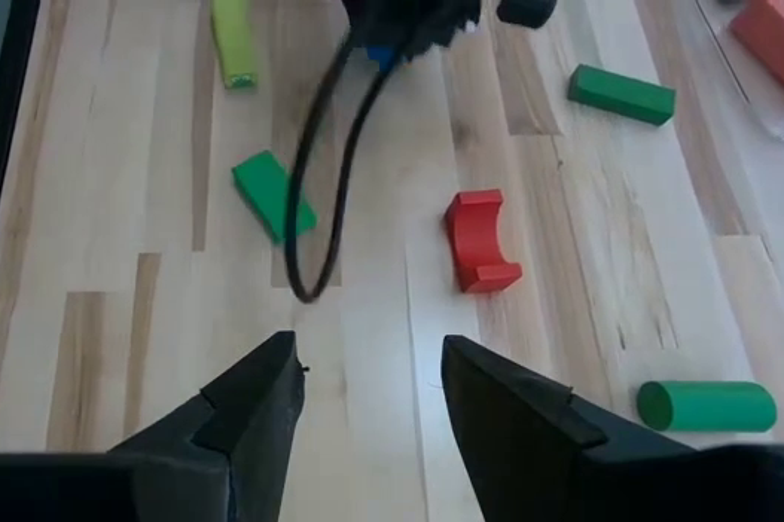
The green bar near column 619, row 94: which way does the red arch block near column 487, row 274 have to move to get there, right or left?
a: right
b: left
a
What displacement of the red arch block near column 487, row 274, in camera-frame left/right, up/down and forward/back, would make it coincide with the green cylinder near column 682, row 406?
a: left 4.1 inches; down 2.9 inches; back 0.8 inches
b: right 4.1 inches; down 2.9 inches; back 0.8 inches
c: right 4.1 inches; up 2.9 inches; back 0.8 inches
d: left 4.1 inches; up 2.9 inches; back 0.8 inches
b
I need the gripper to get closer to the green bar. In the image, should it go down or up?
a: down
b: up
b
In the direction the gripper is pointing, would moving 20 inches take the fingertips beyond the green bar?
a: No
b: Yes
b
